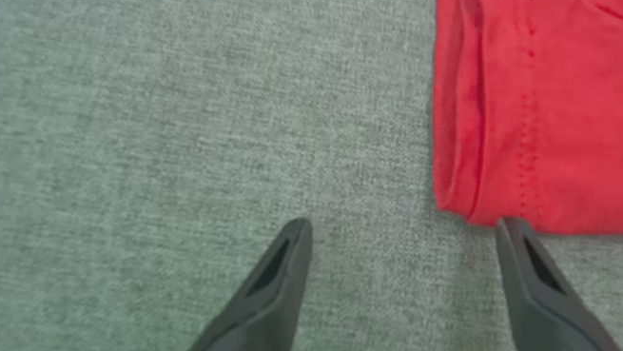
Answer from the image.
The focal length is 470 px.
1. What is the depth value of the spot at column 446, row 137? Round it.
~11cm.
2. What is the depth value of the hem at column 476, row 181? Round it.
~10cm.
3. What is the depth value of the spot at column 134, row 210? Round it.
~11cm.
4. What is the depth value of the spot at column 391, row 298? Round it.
~10cm.
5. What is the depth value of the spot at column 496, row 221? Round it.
~10cm.
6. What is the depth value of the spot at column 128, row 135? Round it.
~11cm.
